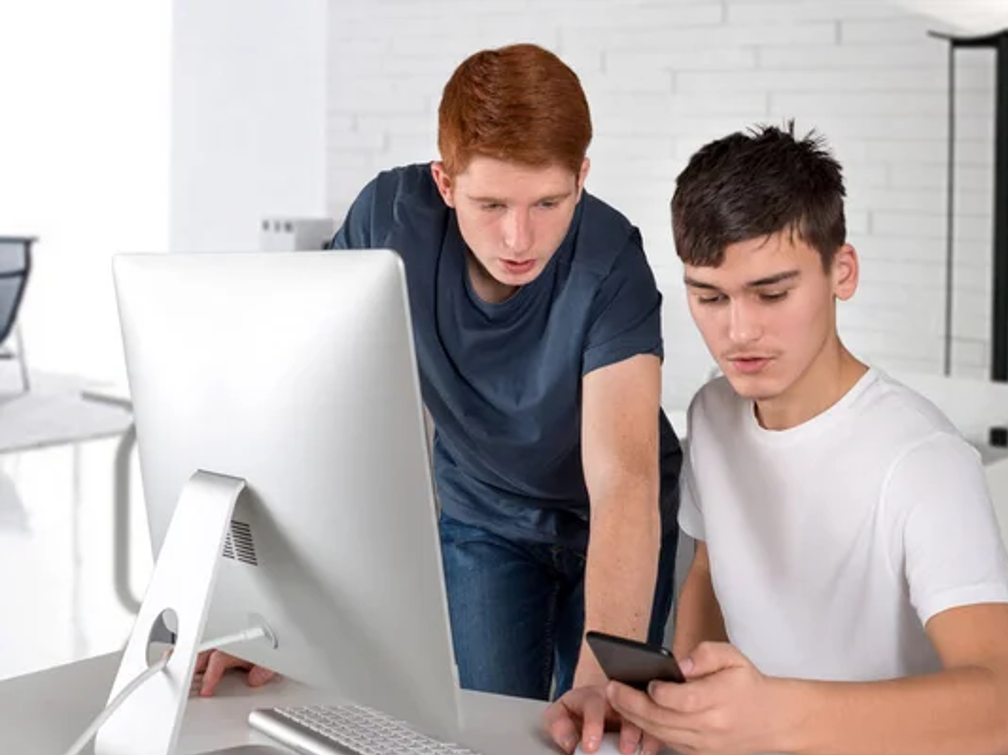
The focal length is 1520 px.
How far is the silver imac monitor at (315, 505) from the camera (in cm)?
110.0
